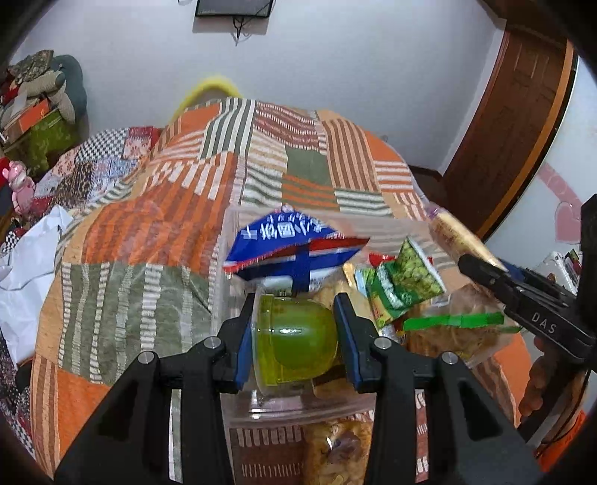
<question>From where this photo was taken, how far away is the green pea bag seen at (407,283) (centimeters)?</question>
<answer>I'd say 15.8 cm.</answer>
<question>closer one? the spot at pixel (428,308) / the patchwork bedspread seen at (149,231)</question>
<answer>That would be the spot at pixel (428,308).</answer>
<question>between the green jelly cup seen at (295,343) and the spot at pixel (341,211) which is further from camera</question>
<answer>the spot at pixel (341,211)</answer>
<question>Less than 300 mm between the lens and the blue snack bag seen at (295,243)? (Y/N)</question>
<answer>Y</answer>
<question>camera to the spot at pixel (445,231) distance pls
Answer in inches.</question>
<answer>6.5 in from the camera.</answer>
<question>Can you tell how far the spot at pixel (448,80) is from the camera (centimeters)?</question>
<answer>The depth is 119.0 cm.</answer>
